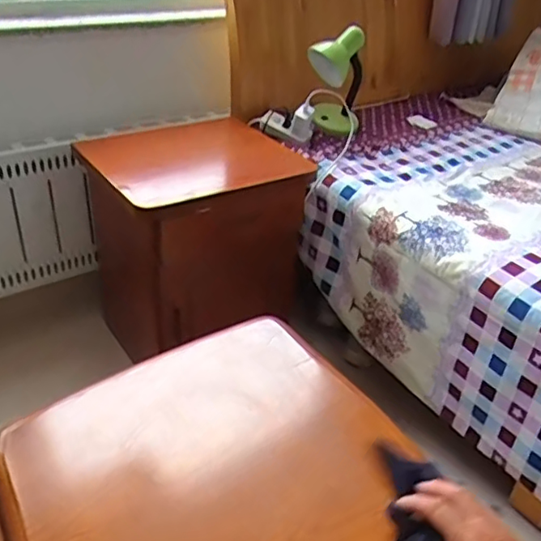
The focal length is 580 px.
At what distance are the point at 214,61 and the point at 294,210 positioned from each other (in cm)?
43.7

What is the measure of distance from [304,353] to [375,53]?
1.185 m

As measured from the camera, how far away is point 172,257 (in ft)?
3.473

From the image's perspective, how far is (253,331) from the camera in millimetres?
804

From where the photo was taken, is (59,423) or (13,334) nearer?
(59,423)

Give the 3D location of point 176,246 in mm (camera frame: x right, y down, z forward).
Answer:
(-171, -43, 1051)

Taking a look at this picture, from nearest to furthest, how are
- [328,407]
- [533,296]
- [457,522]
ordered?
[457,522]
[328,407]
[533,296]

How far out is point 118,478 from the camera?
606mm

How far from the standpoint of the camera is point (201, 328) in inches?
46.75

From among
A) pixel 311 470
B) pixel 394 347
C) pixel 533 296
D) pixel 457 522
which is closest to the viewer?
pixel 457 522

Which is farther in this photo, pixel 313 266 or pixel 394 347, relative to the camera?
pixel 313 266

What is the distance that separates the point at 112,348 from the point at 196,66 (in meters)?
0.780

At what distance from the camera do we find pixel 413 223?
1096 mm

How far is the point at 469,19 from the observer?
61.44 inches

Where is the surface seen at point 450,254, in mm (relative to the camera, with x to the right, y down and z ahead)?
(321, -28, 1032)

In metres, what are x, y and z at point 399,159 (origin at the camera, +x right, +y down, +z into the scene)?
(0.302, -0.258, 1.353)

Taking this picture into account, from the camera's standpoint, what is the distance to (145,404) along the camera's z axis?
2.219ft

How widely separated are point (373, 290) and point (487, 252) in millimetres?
254

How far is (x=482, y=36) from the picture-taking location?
1.621m

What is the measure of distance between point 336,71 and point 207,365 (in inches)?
33.20

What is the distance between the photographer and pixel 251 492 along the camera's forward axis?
0.591 meters

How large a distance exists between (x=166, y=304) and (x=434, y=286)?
509 millimetres

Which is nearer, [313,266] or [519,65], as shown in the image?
[313,266]
